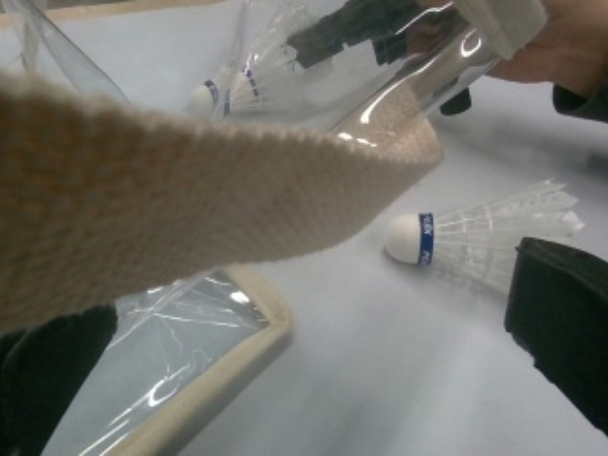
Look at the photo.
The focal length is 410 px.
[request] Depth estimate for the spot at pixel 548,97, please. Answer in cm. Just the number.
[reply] 47.1
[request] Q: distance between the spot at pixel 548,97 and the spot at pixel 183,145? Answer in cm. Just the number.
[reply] 53.5
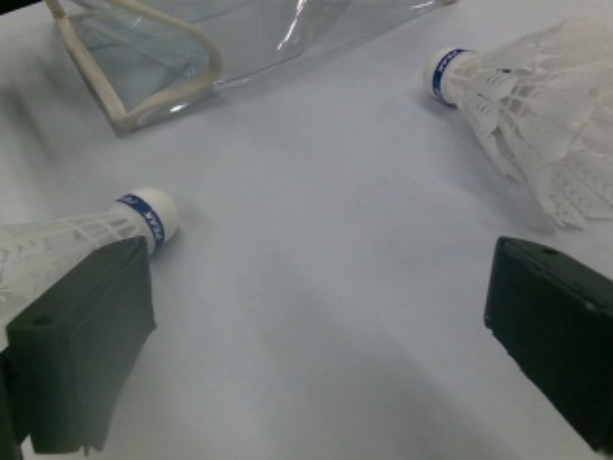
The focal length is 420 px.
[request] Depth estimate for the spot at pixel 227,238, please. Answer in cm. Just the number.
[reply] 17.8
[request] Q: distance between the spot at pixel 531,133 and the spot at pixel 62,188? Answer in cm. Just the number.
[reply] 21.5
